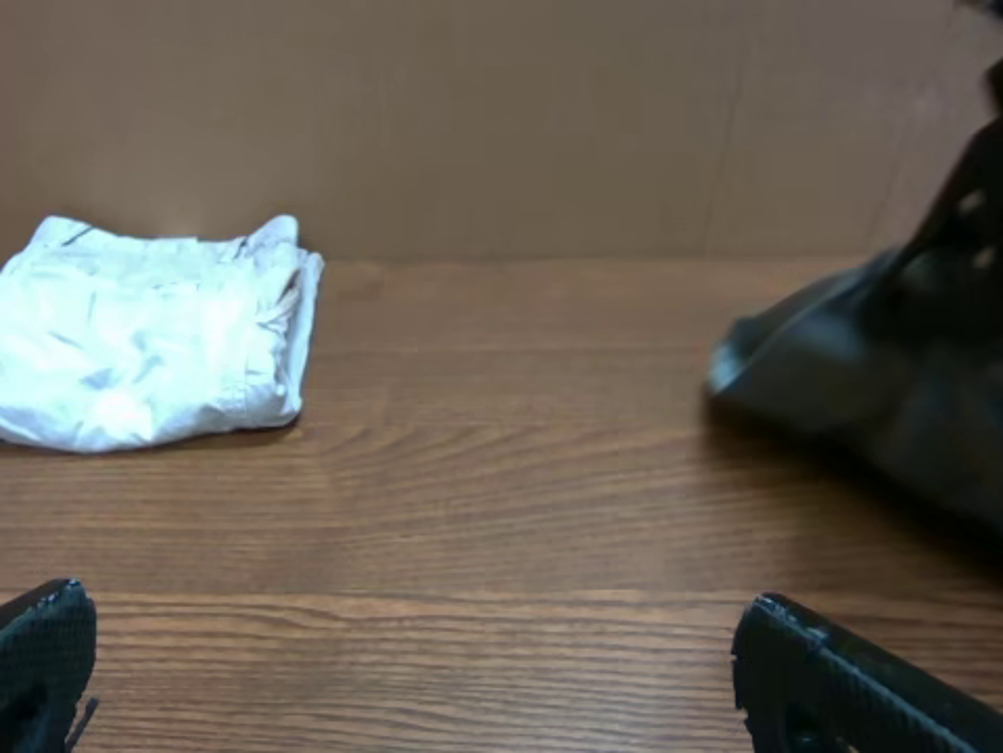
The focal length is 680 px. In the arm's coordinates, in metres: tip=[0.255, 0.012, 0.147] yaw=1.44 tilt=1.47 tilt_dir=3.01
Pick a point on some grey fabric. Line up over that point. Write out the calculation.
Grey fabric: pixel (953, 415)
Spot straight below the gripper: below the picture
Offset right in the picture ≈ 0.217 m
Offset up in the picture ≈ 0.164 m
Picture right, in the arm's axes = (cos(yaw), sin(yaw)) = (cos(1.44), sin(1.44)) = (0.130, 0.991)
Picture up, in the arm's axes = (-sin(yaw), cos(yaw)) = (-0.991, 0.130)
Move = offset right × picture right + offset up × picture up = 0.217 × (0.130, 0.991) + 0.164 × (-0.991, 0.130) = (-0.134, 0.236) m
Goal = tip + move = (0.255, 0.012) + (-0.134, 0.236) = (0.121, 0.248) m
Length of the move = √((-0.134)² + 0.236²) = 0.271 m
Already lined up (within 0.02 m)? 0.271 ≥ 0.02, so no
